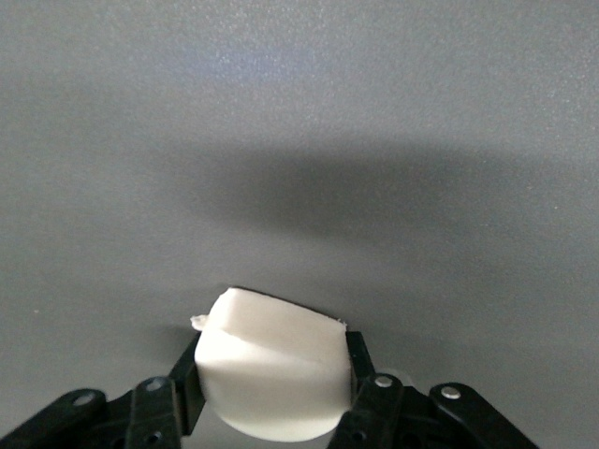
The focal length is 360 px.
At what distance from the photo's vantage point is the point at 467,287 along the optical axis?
0.477 feet

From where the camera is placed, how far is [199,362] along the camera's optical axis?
128 millimetres

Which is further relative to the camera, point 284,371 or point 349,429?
point 284,371

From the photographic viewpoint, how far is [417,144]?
128 mm

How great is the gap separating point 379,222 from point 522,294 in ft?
0.22

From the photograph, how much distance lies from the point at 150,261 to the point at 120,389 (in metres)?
0.07

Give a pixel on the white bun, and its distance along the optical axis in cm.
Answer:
(271, 380), 12.5 cm

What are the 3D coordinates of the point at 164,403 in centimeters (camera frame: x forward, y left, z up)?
(10.4, 4.0, -5.1)

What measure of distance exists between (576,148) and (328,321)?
0.11 metres

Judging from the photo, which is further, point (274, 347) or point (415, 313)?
point (415, 313)

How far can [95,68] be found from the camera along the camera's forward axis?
0.12 metres

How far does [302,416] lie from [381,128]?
0.348 ft

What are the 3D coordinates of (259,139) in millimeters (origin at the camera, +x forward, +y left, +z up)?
(131, 15, 32)

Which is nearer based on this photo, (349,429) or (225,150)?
(349,429)

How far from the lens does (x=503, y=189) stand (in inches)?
5.18

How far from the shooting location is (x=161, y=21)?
11.9 centimetres

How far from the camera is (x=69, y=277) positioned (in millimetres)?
154

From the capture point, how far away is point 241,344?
12.5 centimetres
